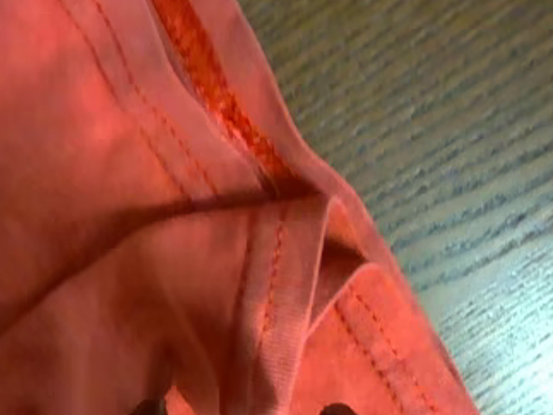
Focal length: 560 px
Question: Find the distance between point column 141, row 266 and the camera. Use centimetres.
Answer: Estimated at 11.3 centimetres.

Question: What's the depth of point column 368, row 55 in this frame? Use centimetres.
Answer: Maybe 12.2 centimetres.

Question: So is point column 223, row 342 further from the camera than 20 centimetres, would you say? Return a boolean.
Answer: False

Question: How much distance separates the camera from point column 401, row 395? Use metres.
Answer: Approximately 0.126 metres.

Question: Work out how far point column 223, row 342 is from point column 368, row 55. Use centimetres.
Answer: I get 6.8 centimetres.

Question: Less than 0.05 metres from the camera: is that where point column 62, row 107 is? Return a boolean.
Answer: False

